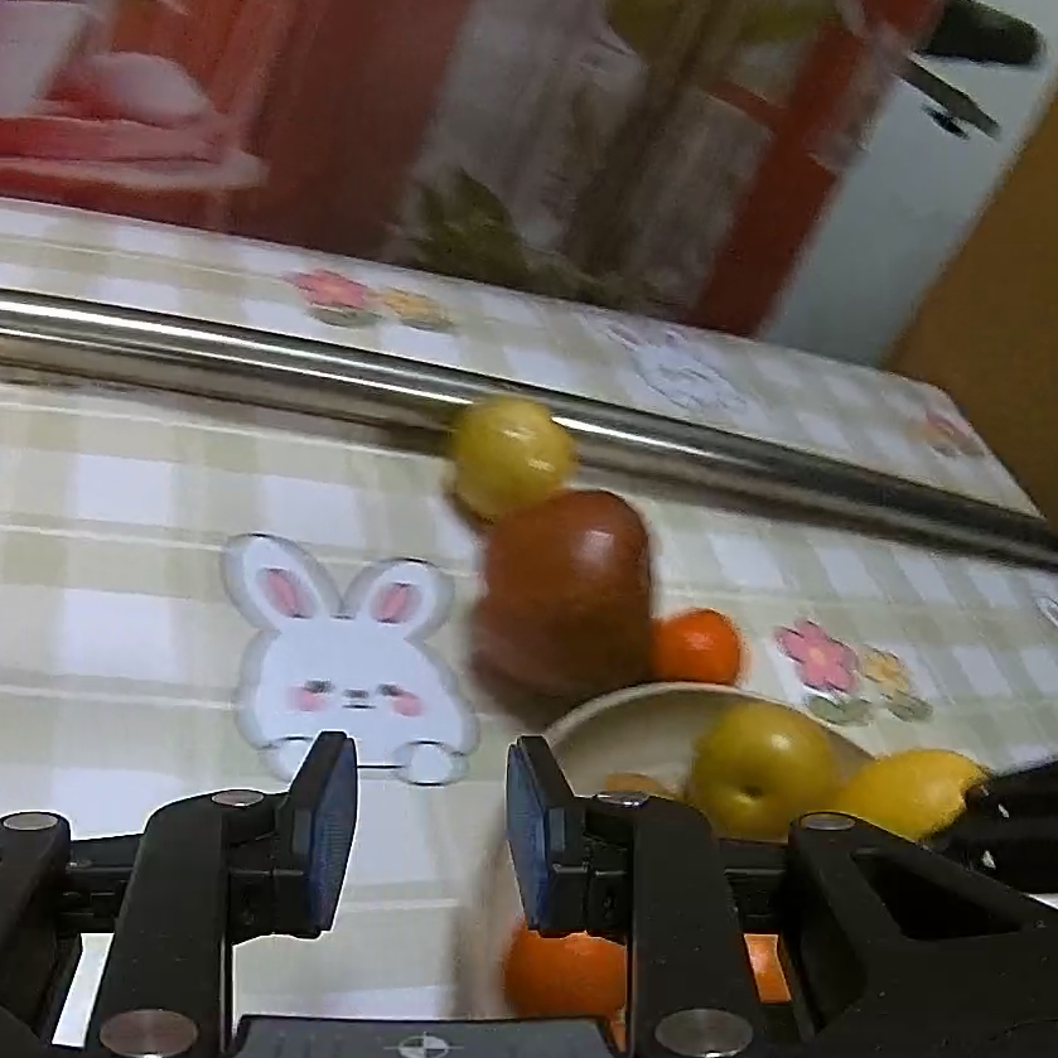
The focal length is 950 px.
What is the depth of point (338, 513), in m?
0.336
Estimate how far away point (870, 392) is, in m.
0.628
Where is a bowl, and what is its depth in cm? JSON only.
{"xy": [643, 729], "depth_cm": 28.3}
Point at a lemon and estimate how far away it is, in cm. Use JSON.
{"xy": [909, 792], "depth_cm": 24.6}
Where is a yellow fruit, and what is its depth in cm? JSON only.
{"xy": [510, 457], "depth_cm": 34.1}
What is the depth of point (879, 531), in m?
0.470
